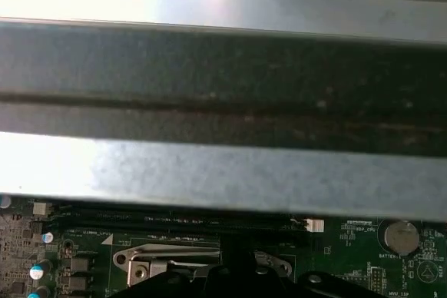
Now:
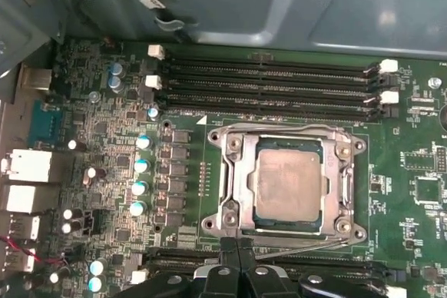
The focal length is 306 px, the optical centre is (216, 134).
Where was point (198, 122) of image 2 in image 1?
[103, 242]
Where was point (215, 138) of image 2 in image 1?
[121, 262]
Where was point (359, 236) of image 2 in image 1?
out of view
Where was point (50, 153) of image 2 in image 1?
out of view
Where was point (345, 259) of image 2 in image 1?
out of view
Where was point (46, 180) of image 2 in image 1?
out of view
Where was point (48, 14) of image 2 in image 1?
out of view
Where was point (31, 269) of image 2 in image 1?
out of view
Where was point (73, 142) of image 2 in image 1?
out of view
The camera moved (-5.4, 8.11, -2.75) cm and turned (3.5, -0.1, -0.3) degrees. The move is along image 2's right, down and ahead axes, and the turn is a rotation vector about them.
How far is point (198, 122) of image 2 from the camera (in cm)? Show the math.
In image 1: (103, 242)
Lens distortion: small
Without the rotation = (103, 242) rotated by (-3.5, 0.1, 0.3) degrees = (100, 263)
Parallax in y = 263 − 122 = 141 px
Pixels from centre = 263 − 134 = 129 px
Depth = (focal length × move down − pixels from centre × move ahead) / parallax = (306 × 8.11 − 129 × (-2.75)) / 141 = (2481.66 − (-354.75)) / 141 = 2836.41 / 141 = 20.1 cm
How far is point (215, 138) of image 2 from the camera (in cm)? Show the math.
In image 1: (121, 262)
Lens distortion: small
Without the rotation = (121, 262) rotated by (-3.5, 0.1, 0.3) degrees = (118, 284)
Parallax in y = 284 − 138 = 146 px
Pixels from centre = 284 − 134 = 150 px
Depth = (focal length × move down − pixels from centre × move ahead) / parallax = (306 × 8.11 − 150 × (-2.75)) / 146 = (2481.66 − (-412.5)) / 146 = 2894.16 / 146 = 19.8 cm
